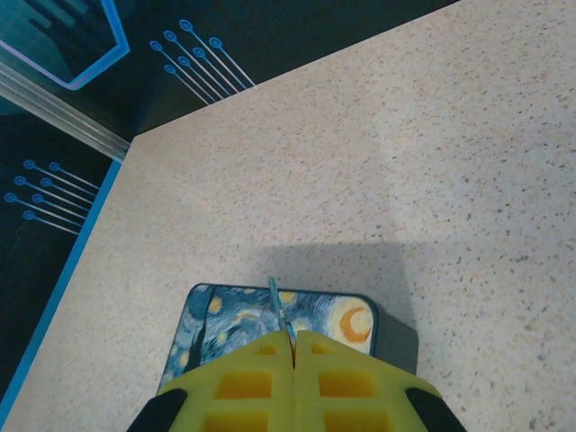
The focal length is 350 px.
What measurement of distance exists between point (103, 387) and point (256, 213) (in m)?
0.30

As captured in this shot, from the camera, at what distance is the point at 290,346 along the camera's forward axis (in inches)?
3.18

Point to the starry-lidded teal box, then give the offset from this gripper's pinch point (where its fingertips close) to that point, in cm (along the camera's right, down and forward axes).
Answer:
[225, 324], offset (-4.8, 4.2, 16.6)

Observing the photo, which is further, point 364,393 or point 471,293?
point 471,293

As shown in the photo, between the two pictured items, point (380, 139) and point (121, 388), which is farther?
point (121, 388)

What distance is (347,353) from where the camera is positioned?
78mm

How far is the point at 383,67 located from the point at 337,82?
0.06 meters

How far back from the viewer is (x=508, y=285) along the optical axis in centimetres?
22.8

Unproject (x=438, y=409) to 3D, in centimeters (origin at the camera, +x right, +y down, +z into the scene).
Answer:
(2.5, 3.1, 5.7)

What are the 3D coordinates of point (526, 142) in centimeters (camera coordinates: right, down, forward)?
(17.6, -5.7, 26.0)

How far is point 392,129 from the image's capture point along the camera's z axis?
342mm

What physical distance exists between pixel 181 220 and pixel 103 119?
0.40m

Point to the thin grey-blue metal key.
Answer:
(277, 305)

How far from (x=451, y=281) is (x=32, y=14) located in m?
0.66

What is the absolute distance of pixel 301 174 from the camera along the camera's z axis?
392mm

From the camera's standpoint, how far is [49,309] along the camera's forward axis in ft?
2.23

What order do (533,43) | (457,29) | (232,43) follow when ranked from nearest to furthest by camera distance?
(533,43) → (457,29) → (232,43)

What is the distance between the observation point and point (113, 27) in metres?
0.50

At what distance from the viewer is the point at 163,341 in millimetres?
413
